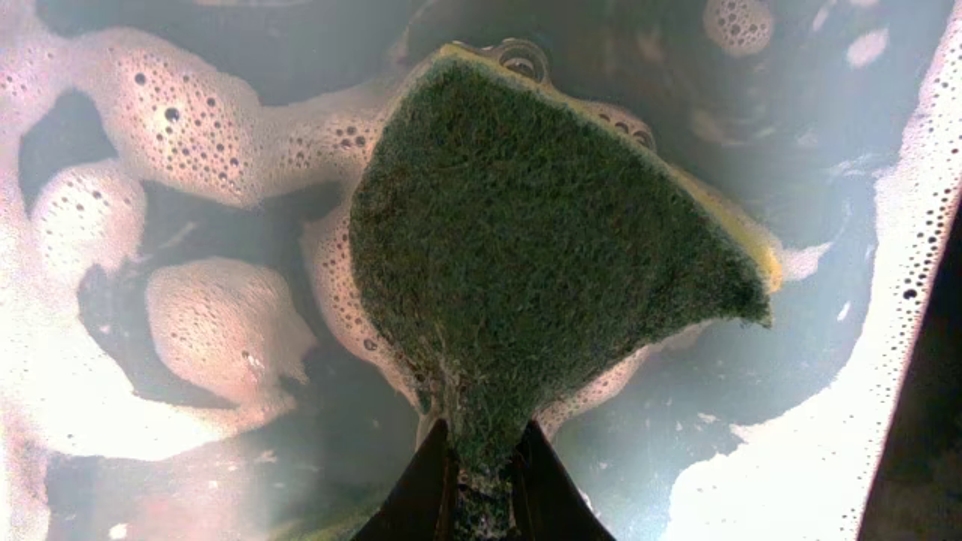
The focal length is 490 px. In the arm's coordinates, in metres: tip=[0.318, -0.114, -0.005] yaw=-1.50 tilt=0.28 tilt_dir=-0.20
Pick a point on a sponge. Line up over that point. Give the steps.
Sponge: at (543, 254)
Where the gripper would land: (479, 444)
Error right in the picture ≈ 0.010 m
Error up in the picture ≈ 0.038 m
Picture right, in the arm's axes = (cos(yaw), sin(yaw)) = (cos(-1.50), sin(-1.50)) = (0.071, -0.997)
Picture up, in the arm's axes = (-sin(yaw), cos(yaw)) = (0.997, 0.071)
Move = error right × picture right + error up × picture up = 0.010 × (0.071, -0.997) + 0.038 × (0.997, 0.071) = (0.039, -0.007) m
New position = tip + move = (0.318, -0.114) + (0.039, -0.007) = (0.357, -0.121) m
Distance to move = √(0.039² + (-0.007)²) = 0.040 m
Lined up before moving (within 0.02 m)? 0.040 ≥ 0.02, so no
